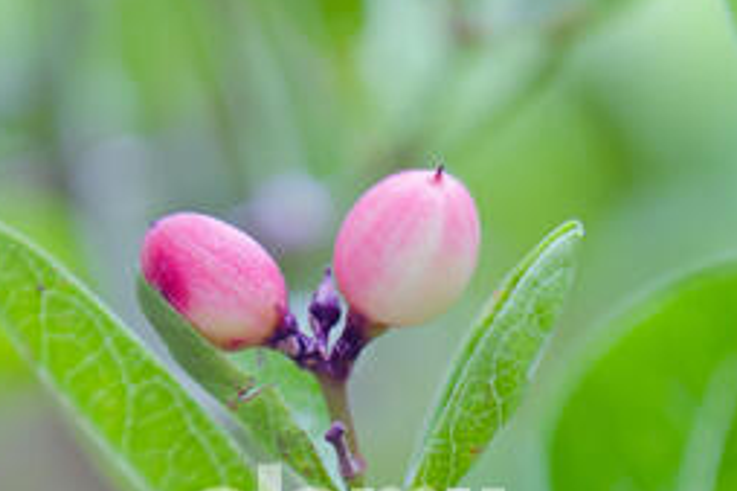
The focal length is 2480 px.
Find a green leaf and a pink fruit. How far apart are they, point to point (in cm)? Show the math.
Green leaf: at (103, 376), depth ≈ 27.3 cm
Pink fruit: at (216, 280), depth ≈ 25.4 cm
Offset in the image plane ≈ 1.6 cm
Depth offset = 27.3 - 25.4 = 1.9 cm
Distance = √(offset in the image plane² + depth offset²) = √(1.6² + 1.9²) = 2.5 cm
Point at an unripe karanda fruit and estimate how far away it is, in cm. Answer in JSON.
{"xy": [407, 248], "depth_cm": 25.2}
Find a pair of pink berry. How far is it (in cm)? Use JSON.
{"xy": [369, 268], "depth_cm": 25.4}
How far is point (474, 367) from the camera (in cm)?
25.5
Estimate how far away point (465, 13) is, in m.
0.40
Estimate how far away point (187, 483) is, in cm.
28.4
